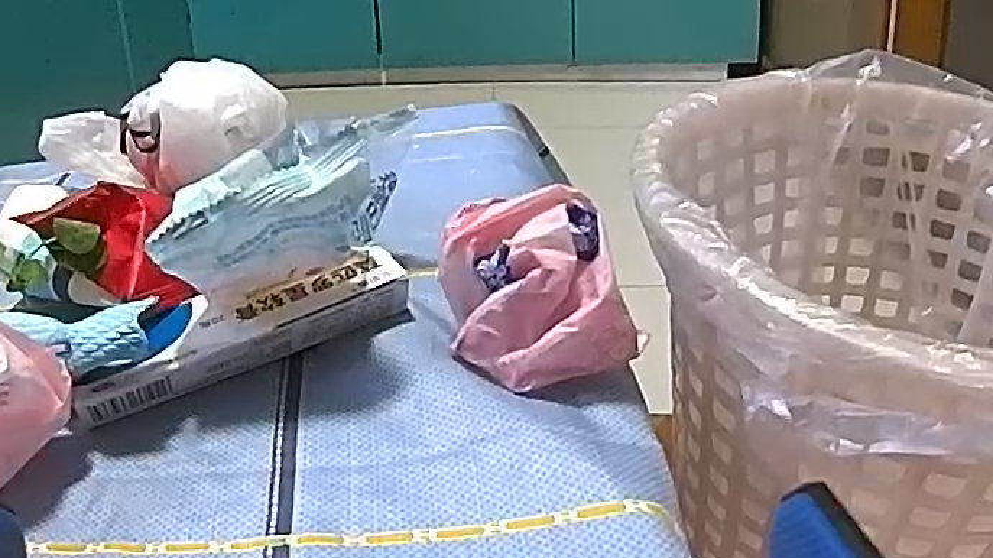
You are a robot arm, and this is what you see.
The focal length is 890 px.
If the flat box at (256, 327) were shoved to the left across the picture, would it head toward the middle or the edge?
Options: the middle | the edge
the edge
Which way should the white bag at (198, 117) be pushed to move it toward the nearest side edge of the photo, right or left?
Options: right | left
left
